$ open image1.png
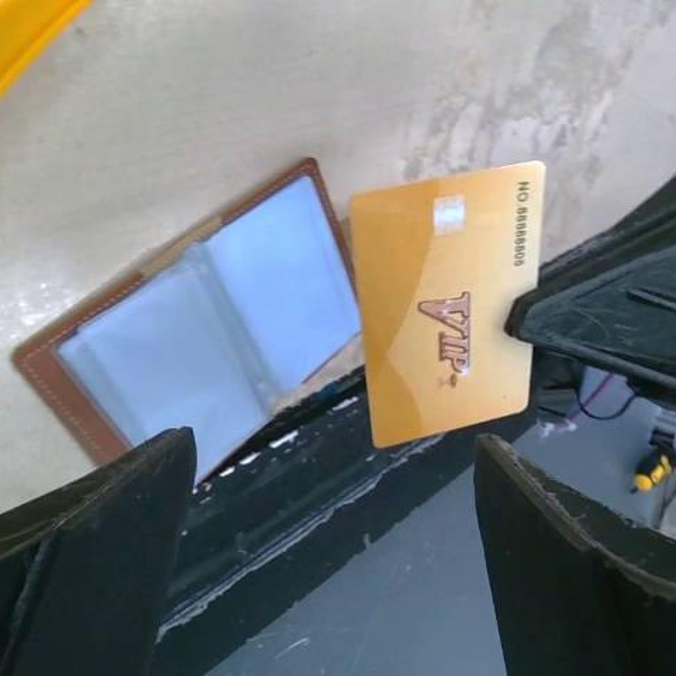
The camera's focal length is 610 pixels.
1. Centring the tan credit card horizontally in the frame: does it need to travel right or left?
left
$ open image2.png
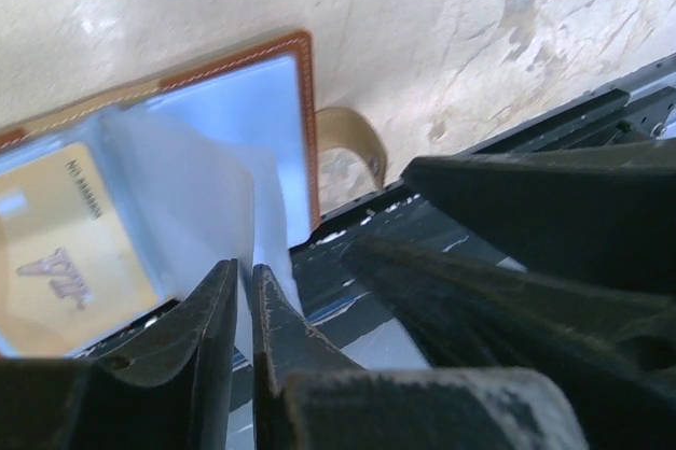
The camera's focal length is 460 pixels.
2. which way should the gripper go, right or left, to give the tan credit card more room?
right
